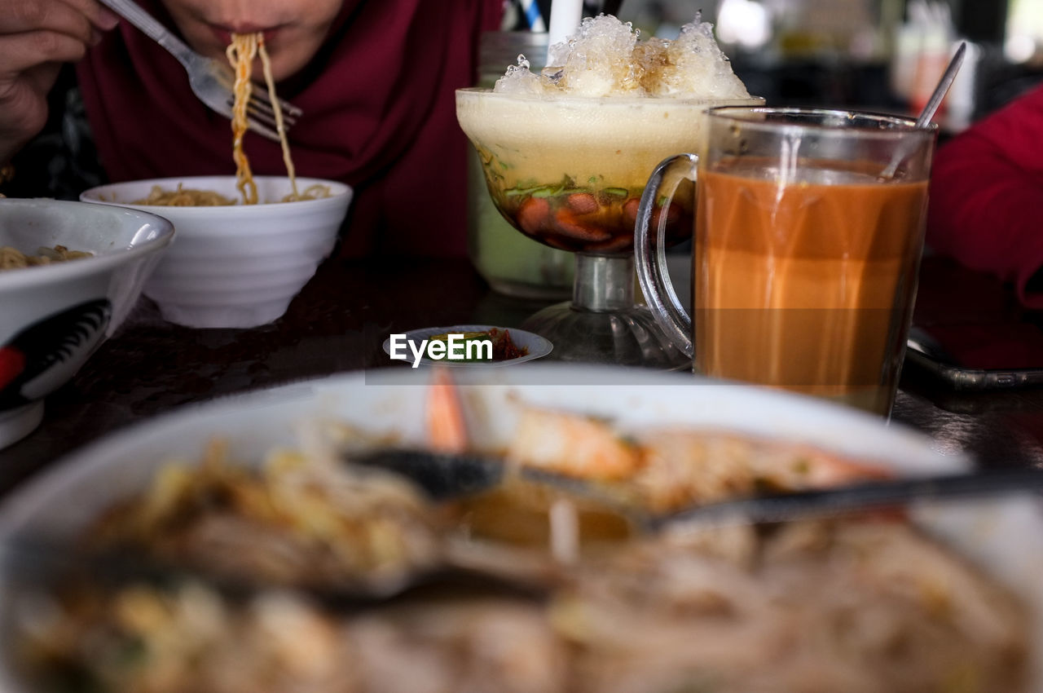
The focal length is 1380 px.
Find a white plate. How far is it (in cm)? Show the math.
Position in the image: (459, 328)
Edge pixels: (384, 343), (553, 346)
Apparent span = √((553 − 384)² + (346 − 343)²) = 169 px
Actual span ≈ 7.6 cm
Depth = focal length × actual span / apparent span = 1380 × 7.6 / 169 = 62.1 cm
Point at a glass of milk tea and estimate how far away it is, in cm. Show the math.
Position in the image: (798, 249)
Edge pixels: (781, 386), (815, 111)
Apparent span = √((815 − 781)² + (386 − 111)²) = 277 px
Actual span ≈ 10.9 cm
Depth = focal length × actual span / apparent span = 1380 × 10.9 / 277 = 54.3 cm
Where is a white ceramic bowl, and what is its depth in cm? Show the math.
Position in the image: (235, 249)
Edge pixels: (81, 198), (335, 240)
Apparent span = √((335 − 81)² + (240 − 198)²) = 257 px
Actual span ≈ 11.9 cm
Depth = focal length × actual span / apparent span = 1380 × 11.9 / 257 = 63.9 cm
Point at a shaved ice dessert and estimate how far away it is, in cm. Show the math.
Position in the image: (596, 131)
Edge pixels: (492, 196), (722, 55)
Apparent span = √((722 − 492)² + (196 − 55)²) = 270 px
Actual span ≈ 12.0 cm
Depth = focal length × actual span / apparent span = 1380 × 12.0 / 270 = 61.3 cm
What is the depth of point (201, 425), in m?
0.412
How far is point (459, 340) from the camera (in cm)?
62.7
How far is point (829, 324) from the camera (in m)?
0.538
